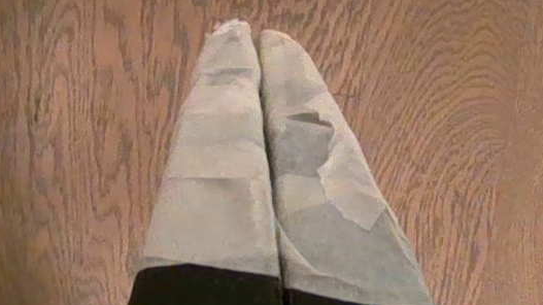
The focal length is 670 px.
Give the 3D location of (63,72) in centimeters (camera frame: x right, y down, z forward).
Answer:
(-16.7, -6.3, 51.4)

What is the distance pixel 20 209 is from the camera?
21.02 inches

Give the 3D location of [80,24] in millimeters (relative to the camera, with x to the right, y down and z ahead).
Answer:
(-152, -101, 508)

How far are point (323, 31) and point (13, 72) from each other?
25.1 centimetres

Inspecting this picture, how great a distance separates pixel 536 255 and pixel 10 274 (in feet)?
1.47

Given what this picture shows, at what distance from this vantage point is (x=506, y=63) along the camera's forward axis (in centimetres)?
57.0

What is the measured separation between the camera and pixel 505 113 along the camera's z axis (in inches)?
22.86

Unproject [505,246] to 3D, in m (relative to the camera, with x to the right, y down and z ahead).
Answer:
(0.197, 0.079, 0.609)

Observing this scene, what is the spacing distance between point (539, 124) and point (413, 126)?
0.11m

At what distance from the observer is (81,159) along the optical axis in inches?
20.96

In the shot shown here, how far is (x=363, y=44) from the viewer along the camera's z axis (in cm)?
54.7

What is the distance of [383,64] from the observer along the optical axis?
554mm

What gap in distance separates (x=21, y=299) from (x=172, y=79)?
22.5 centimetres

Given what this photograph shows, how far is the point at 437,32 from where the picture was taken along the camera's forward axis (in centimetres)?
55.5

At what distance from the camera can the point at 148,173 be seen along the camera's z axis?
0.55 metres

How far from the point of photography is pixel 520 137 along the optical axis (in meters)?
0.59
